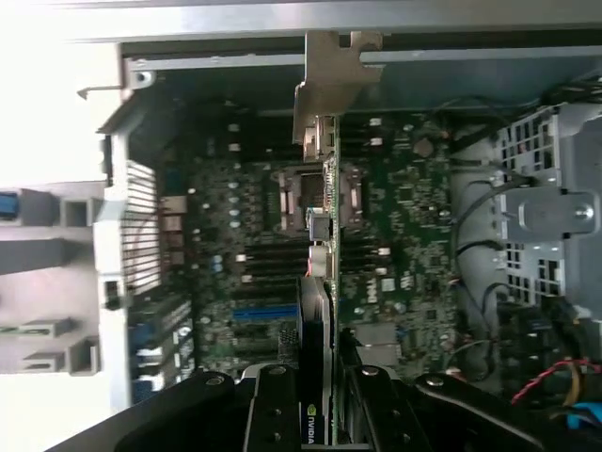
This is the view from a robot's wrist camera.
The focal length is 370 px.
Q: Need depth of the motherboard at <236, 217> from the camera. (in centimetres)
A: 39.5 cm
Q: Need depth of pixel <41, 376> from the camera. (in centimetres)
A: 40.9 cm
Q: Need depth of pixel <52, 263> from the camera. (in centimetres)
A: 38.9 cm
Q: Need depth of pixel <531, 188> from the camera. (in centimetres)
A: 32.3 cm
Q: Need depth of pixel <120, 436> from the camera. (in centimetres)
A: 7.4 cm
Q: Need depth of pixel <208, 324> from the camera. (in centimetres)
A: 39.6 cm
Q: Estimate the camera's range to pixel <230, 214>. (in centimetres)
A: 39.3 cm
